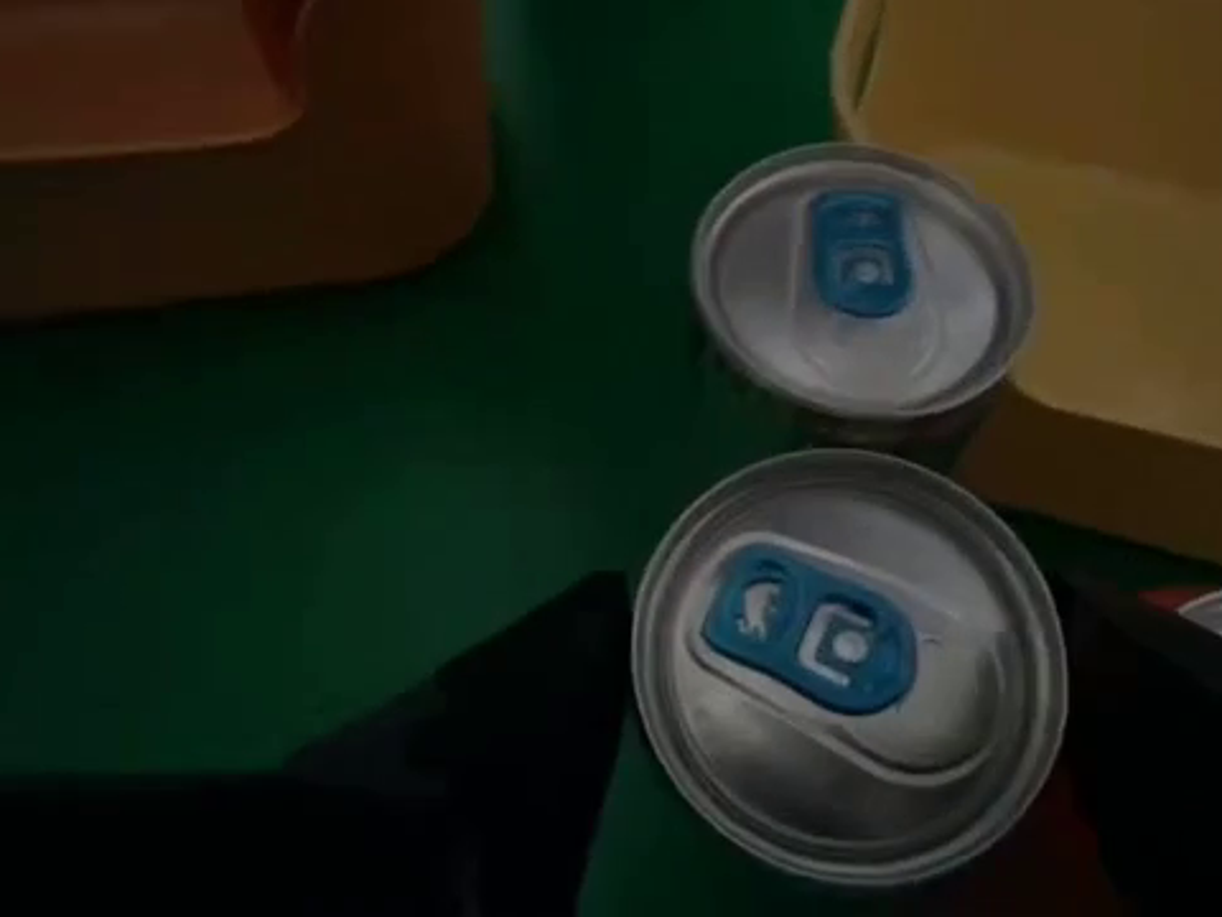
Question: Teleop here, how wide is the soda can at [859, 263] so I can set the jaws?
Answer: 5.2 cm

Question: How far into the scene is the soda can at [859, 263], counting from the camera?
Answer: 12.8 cm

